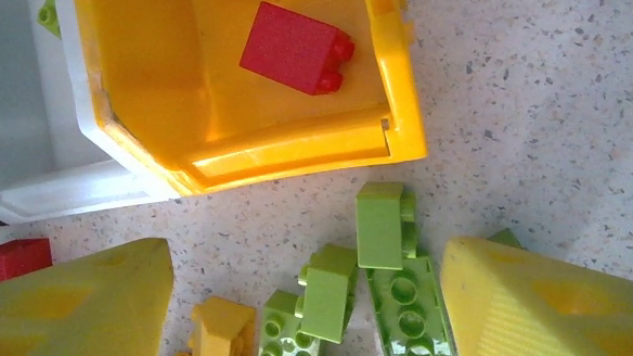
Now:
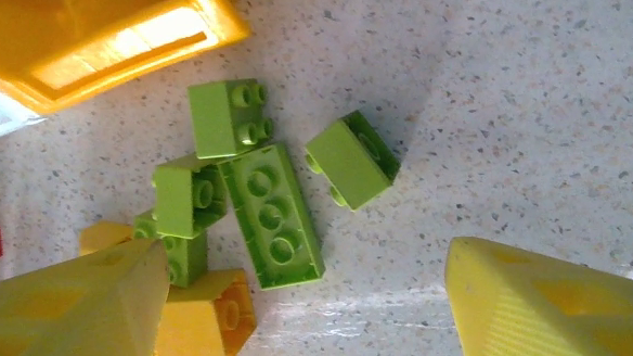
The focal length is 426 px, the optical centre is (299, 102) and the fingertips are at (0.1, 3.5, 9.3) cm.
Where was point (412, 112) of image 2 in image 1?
[566, 239]
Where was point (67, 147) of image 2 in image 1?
[182, 217]
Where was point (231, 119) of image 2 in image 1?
[401, 234]
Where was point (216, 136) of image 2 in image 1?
[380, 247]
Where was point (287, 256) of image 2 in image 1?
out of view
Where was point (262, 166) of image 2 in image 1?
[408, 272]
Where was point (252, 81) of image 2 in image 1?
[404, 188]
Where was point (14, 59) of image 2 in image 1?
[176, 146]
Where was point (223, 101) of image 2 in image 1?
[395, 215]
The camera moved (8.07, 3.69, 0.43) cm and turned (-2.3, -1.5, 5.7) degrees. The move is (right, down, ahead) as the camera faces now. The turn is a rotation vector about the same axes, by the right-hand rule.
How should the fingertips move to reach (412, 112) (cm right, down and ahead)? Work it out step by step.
Match in image 1: (566, 239)
Lens distortion: small
Without the rotation = (566, 239) rotated by (2.3, 1.5, -5.7) degrees = (590, 195)
Parallax in x = 590 - 412 = 178 px
Pixels from centre = 590 - 299 = 291 px
Depth = (focal length * move right - pixels from centre * move ahead) / parallax = (426 * 8.07 - 291 * 0.43) / 178 = (3437.82 - 125.13) / 178 = 3312.69 / 178 = 18.6 cm
Right of the camera = (x - centre x) * depth / focal length = (412 - 299) * 18.6 / 426 = 4.9 cm
Down from the camera = (y - centre y) * depth / focal length = (112 - 102) * 18.6 / 426 = 0.4 cm
Offset = (right, down, depth) - fingertips = (4.9, 0.4, 18.6) - (0.1, 3.5, 9.3) = (4.8, -3.1, 9.3) cm
If I closed now, would that point be between the fingertips? no
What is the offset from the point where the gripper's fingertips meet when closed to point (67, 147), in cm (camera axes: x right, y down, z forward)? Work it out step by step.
Match in image 1: (182, 217)
Lens distortion: small
Without the rotation = (182, 217) rotated by (2.3, 1.5, -5.7) degrees = (206, 208)
Parallax in x = 206 - 67 = 139 px
Pixels from centre = 206 - 299 = -93 px
Depth = (focal length * move right - pixels from centre * move ahead) / parallax = (426 * 8.07 - (-93) * 0.43) / 139 = (3437.82 - (-39.99)) / 139 = 3477.81 / 139 = 25.0 cm
Right of the camera ~ -13.8 cm
Down from the camera ~ 2.7 cm
Offset = (right, down, depth) - fingertips = (-13.8, 2.7, 25.0) - (0.1, 3.5, 9.3) = (-13.9, -0.8, 15.7) cm
If I closed now, would that point be between the fingertips? no
